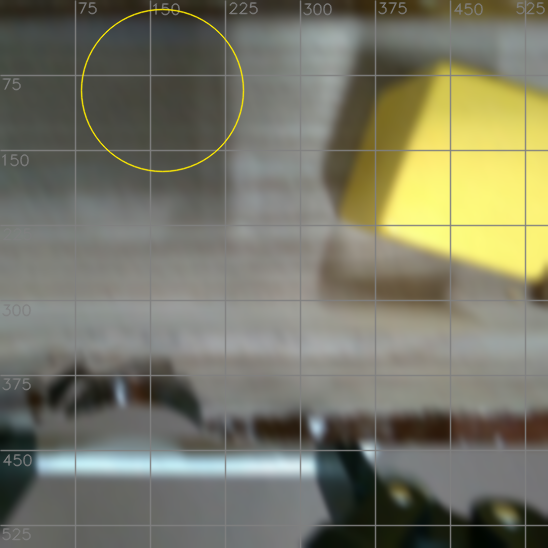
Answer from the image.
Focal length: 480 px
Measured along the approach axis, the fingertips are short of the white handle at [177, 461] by 0.050m.
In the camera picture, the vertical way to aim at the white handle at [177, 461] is down.
